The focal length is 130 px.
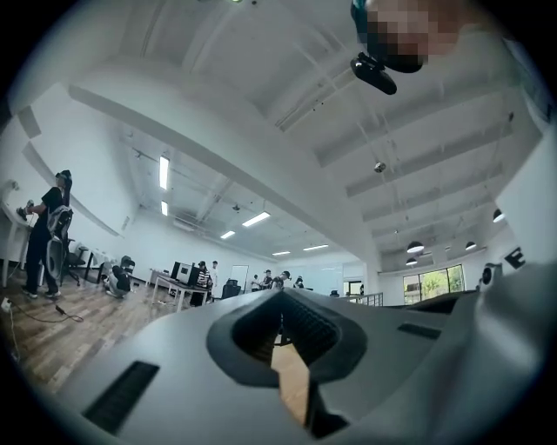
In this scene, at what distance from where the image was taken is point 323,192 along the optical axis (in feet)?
7.737

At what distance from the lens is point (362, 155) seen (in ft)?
7.536

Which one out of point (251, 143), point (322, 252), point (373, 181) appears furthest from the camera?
point (322, 252)

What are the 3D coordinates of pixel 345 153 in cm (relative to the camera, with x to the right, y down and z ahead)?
(127.7, -133.9, 215.4)

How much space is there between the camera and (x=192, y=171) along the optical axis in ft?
9.753

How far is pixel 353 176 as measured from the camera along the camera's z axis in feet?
9.450

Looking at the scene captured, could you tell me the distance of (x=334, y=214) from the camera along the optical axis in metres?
2.497

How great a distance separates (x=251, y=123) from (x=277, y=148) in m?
0.492

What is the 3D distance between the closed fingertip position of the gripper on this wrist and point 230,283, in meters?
3.295

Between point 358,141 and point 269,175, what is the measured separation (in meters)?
1.906

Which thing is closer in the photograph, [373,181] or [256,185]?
[256,185]

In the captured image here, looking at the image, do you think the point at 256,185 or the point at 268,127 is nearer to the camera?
the point at 256,185

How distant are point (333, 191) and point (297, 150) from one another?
1.255m

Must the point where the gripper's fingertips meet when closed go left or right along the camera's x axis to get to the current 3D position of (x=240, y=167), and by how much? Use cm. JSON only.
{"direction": "left", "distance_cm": 38.6}

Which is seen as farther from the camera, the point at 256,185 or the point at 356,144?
the point at 356,144

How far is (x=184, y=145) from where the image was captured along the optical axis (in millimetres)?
964

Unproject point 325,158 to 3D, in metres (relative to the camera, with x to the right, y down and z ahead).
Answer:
(0.982, -1.359, 2.477)

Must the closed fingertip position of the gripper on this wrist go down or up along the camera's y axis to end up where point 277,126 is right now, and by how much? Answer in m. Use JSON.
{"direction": "up", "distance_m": 1.644}

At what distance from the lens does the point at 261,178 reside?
4.568ft

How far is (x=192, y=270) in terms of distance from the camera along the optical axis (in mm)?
2734

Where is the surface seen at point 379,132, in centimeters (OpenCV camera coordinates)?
(182.1, -163.1, 169.8)

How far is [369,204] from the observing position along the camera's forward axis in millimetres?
3597

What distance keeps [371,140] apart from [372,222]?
3236mm

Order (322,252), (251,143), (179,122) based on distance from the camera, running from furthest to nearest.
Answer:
(322,252) > (251,143) > (179,122)

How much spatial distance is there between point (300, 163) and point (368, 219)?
11.083 feet

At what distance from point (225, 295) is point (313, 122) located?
13.055ft

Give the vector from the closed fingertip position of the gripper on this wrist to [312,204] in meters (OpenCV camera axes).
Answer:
(0.518, -0.344, 1.860)
